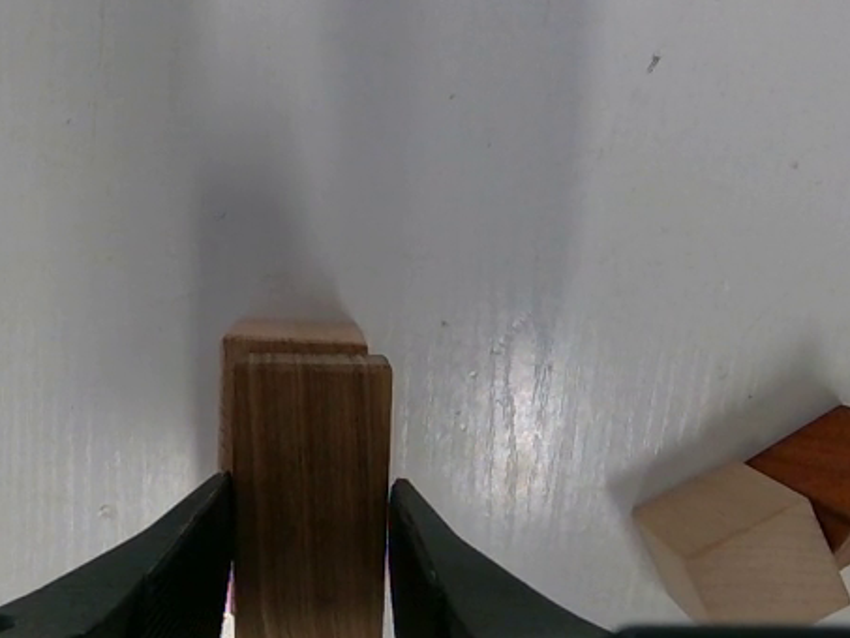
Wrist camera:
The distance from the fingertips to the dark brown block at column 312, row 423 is 2.0 cm.
